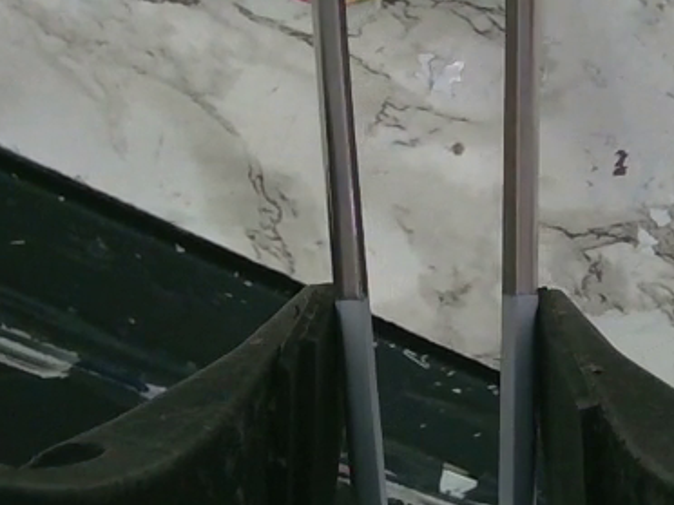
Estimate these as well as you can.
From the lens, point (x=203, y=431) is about 8.5 centimeters away.
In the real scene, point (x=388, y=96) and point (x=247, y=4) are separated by 4.8 centimeters, point to point.
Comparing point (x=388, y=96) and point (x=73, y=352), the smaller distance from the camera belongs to point (x=388, y=96).
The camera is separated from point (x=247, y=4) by 22.5 centimeters.
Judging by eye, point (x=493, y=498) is 33.1 centimeters from the camera.
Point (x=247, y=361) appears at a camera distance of 11.0 centimeters.
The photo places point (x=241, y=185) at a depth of 25.7 centimeters.
